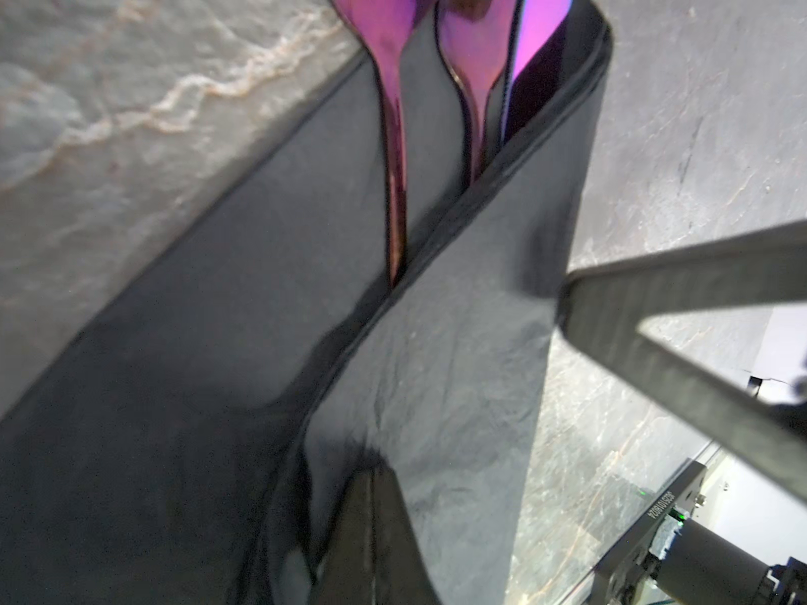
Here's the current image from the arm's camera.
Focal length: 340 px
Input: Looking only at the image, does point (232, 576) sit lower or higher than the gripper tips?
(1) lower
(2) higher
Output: 1
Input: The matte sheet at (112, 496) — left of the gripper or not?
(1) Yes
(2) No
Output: 1
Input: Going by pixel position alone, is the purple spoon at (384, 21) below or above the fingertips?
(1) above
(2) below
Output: 1
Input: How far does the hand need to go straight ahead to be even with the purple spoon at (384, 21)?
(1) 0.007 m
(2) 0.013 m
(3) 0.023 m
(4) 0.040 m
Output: 3
